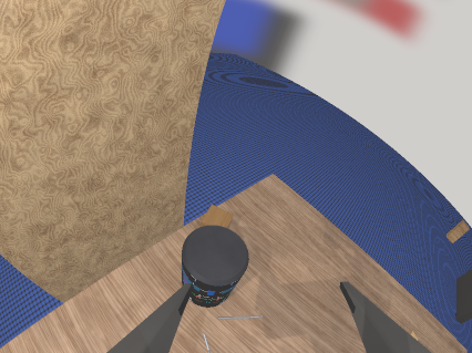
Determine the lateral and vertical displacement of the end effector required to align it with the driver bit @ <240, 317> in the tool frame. Correction is 36 mm left and 147 mm down.
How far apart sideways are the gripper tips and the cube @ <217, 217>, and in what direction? 76 mm left, more or less.
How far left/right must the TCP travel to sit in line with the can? 54 mm left or so.
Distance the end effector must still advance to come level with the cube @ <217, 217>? The cube @ <217, 217> is 212 mm ahead.
